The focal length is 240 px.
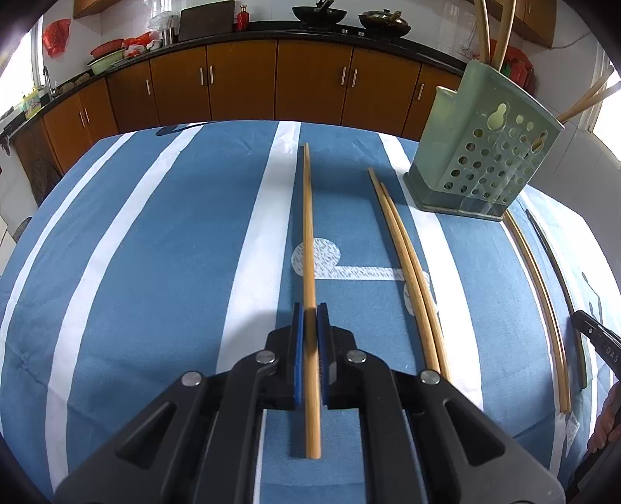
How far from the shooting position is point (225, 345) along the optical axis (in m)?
0.11

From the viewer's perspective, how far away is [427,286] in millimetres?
147

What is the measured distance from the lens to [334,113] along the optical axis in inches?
45.07

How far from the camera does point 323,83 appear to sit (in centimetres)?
99.6

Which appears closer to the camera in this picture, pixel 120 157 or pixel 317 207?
pixel 317 207

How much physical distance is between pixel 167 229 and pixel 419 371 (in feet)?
0.63

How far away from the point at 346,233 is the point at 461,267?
9.7cm

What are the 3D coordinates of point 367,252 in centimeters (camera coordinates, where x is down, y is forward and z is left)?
(0.0, 15.9, -3.9)

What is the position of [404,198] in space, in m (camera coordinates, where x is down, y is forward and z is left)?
(-0.049, 0.201, -0.086)

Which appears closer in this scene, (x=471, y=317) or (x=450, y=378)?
(x=450, y=378)

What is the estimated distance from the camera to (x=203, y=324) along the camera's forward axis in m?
0.12

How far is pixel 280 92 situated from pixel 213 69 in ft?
1.29

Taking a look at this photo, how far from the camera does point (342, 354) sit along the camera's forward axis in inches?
3.00

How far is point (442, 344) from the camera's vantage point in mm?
118

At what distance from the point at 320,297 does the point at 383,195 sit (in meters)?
0.11

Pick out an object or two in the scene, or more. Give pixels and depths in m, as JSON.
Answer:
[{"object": "table", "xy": [136, 271], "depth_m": 0.130}, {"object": "wooden chopstick", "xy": [307, 233], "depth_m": 0.157}, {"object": "green perforated utensil holder", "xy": [481, 155], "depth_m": 0.144}]

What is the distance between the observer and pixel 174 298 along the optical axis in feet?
0.41

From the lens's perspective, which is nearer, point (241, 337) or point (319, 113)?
point (241, 337)
